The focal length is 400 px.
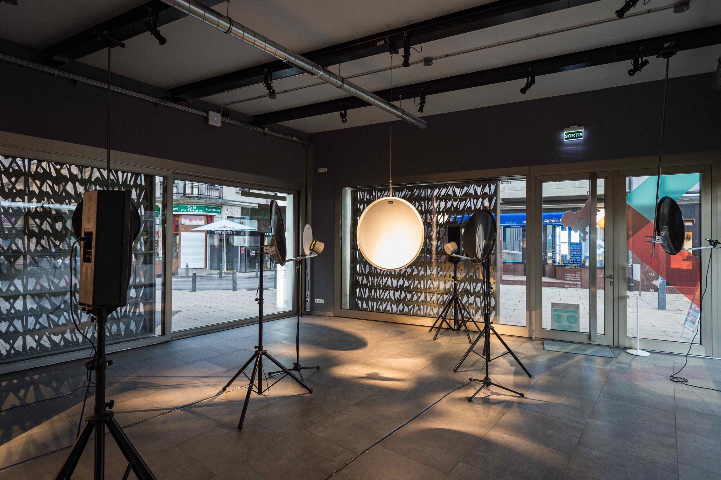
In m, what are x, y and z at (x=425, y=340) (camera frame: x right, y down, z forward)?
(0.92, 1.44, 5.70)

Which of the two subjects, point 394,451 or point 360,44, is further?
point 360,44

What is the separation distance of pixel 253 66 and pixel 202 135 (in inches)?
62.0

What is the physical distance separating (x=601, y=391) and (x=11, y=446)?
15.7ft

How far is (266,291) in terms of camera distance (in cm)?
723

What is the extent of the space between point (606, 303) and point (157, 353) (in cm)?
587

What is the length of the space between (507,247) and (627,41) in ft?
10.1

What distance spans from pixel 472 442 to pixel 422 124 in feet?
14.5

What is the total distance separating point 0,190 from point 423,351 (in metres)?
5.01

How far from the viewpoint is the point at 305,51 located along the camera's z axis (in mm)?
4465

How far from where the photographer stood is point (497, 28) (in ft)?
12.9

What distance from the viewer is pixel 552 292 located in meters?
5.77

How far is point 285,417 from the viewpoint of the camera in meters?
3.20

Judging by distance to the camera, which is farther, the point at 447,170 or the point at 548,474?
the point at 447,170

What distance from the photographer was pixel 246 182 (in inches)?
260

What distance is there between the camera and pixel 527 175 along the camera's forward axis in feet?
19.3

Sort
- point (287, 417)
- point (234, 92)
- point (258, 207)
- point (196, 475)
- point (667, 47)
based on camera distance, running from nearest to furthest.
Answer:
point (196, 475) → point (287, 417) → point (667, 47) → point (234, 92) → point (258, 207)

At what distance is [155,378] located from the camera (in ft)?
13.2

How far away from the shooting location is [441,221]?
21.8 ft

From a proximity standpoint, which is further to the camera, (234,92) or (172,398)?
(234,92)

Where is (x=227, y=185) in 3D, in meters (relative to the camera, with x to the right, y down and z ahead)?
(-2.13, -0.87, 6.39)

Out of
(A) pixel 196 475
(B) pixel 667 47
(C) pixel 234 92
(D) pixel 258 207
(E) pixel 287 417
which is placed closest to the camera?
(A) pixel 196 475

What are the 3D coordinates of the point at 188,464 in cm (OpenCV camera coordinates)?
(-109, 141, 252)
